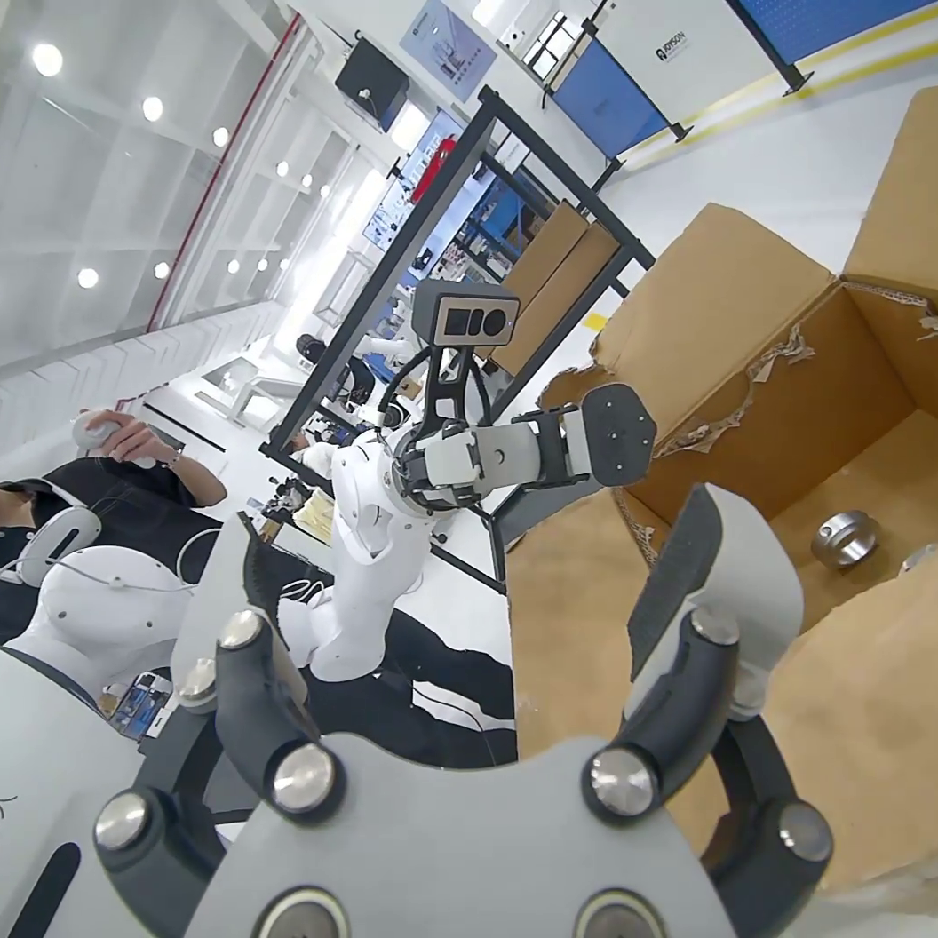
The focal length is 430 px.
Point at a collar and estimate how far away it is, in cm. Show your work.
Position in the image: (845, 537)
Edge pixels: (822, 562), (869, 516)
Size in pixels = sqrt((869 - 822)**2 + (562 - 516)**2) = 66 px
True size ~ 5.1 cm
Depth = focal length * true size / size in pixels = 430 * 5.1 / 66 = 33.2 cm
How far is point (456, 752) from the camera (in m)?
0.982
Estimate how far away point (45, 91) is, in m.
2.527
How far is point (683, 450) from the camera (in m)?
0.382
